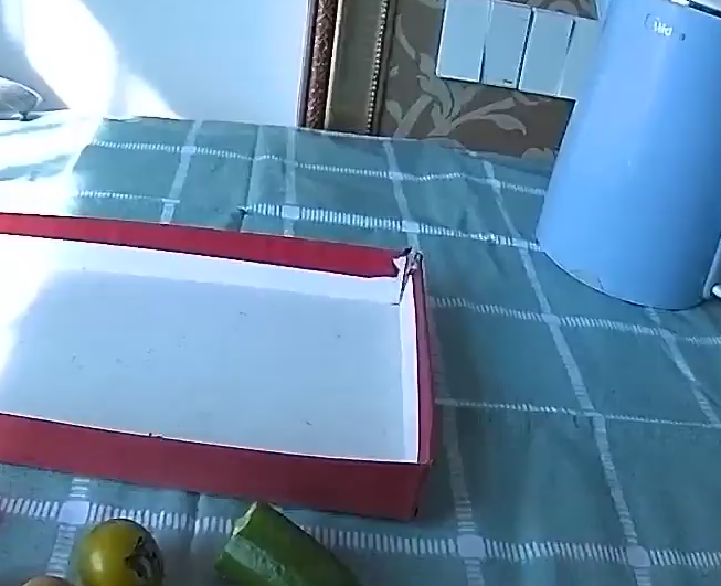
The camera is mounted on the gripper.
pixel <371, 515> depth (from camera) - 36.6 cm
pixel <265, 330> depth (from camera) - 47.3 cm
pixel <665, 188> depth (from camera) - 56.3 cm
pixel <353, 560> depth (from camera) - 34.3 cm
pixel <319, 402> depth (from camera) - 42.6 cm
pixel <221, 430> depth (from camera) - 39.5 cm
